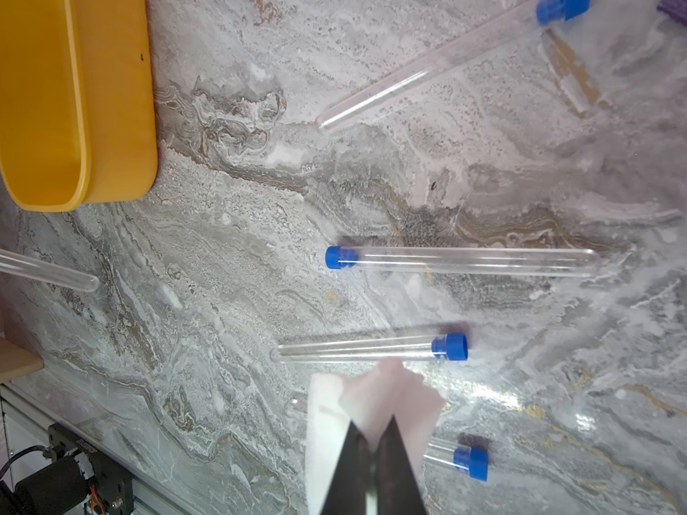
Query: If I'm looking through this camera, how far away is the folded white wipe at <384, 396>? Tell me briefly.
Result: Depth: 9.0 centimeters.
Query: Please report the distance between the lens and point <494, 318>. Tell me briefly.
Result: Estimated at 18.3 centimeters.
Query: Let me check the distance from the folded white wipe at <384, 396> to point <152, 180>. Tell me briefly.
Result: Straight line: 32.1 centimeters.
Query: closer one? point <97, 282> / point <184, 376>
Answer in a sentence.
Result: Point <184, 376> is closer to the camera.
